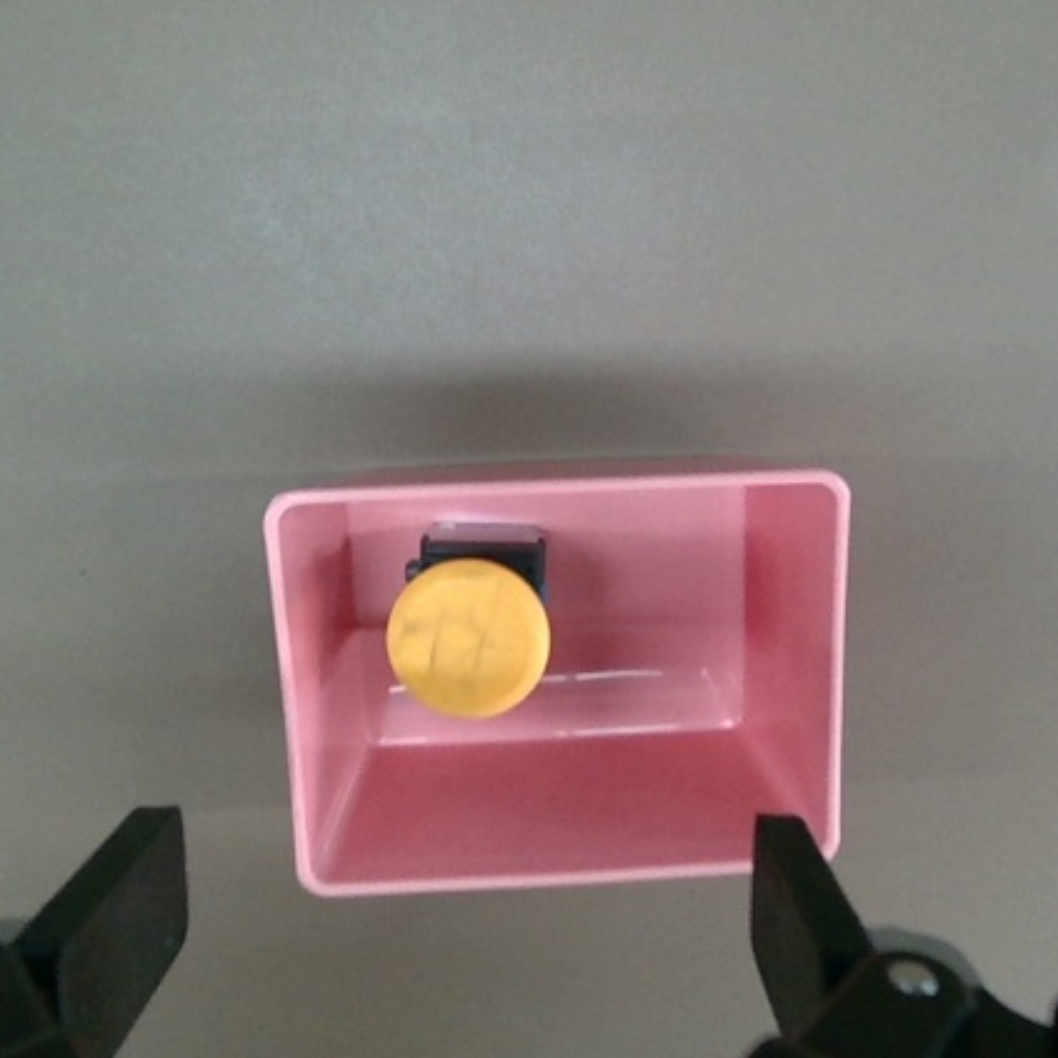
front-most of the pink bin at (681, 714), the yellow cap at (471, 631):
The yellow cap
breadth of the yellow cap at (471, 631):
1.5 inches
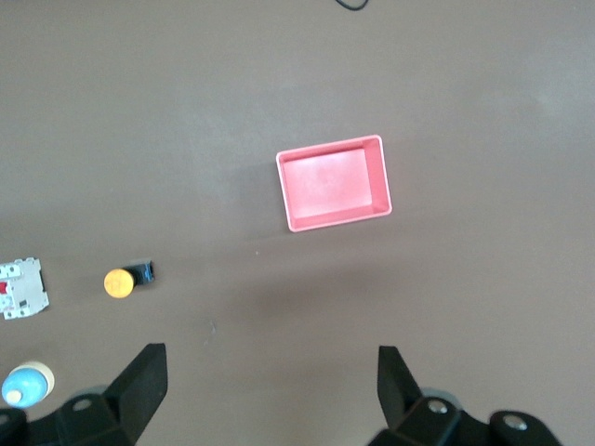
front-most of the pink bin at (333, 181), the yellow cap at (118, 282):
The yellow cap
